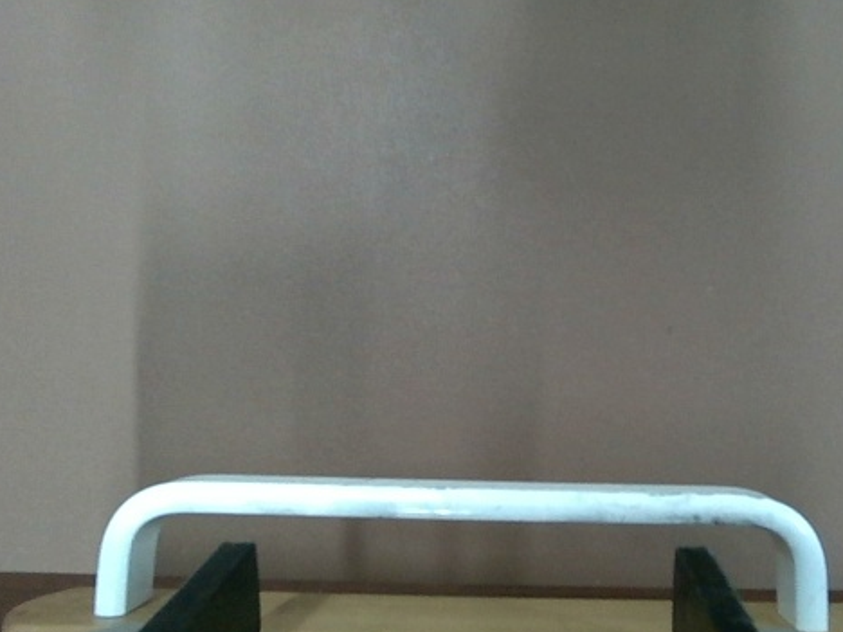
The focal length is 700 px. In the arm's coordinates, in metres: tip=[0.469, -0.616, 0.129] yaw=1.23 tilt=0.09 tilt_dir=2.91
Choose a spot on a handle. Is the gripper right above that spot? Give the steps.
Handle: pixel (128, 550)
Going straight down, the gripper lands at: (492, 465)
Gap right in the image ≈ -0.083 m
Gap up in the image ≈ 0.008 m (measured in the arm's xy plane; from this camera angle, the point appears below the landing spot)
Image right, in the arm's axes = (cos(yaw), sin(yaw)) = (cos(1.23), sin(1.23)) = (0.334, 0.942)
Image up, in the arm's axes = (-sin(yaw), cos(yaw)) = (-0.942, 0.334)
Move = gap right * image right + gap up * image up = -0.083 * (0.334, 0.942) + 0.008 * (-0.942, 0.334) = (-0.035, -0.076) m
Goal = tip + move = (0.469, -0.616) + (-0.035, -0.076) = (0.434, -0.692) m
Length of the move = sqrt((-0.035)^2 + (-0.076)^2) = 0.084 m
Lined up (within 0.02 m)? 0.084 >= 0.02, so no
